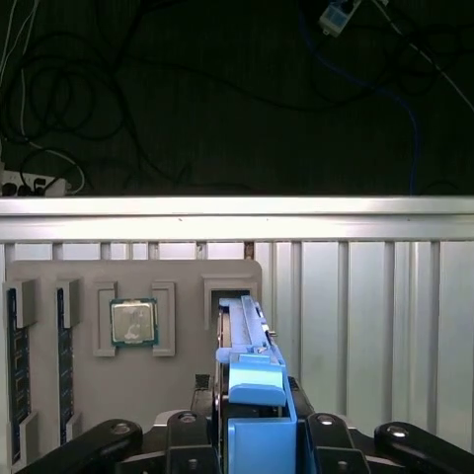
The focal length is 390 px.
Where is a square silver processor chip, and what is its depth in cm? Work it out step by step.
Location: (132, 322)
Opposite edges: (132, 299), (134, 345)
Size in pixels = sqrt((134 - 132)^2 + (345 - 299)^2) = 46 px
Actual size: about 3.6 cm
Depth = focal length * actual size / size in pixels = 390 * 3.6 / 46 = 30.5 cm
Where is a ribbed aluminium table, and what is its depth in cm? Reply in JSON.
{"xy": [397, 327], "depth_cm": 33.5}
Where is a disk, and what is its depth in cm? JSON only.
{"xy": [244, 331], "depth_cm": 18.5}
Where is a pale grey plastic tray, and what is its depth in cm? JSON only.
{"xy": [102, 277], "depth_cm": 31.4}
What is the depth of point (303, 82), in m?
1.161
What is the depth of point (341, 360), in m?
0.335
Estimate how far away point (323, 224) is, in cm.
33.0
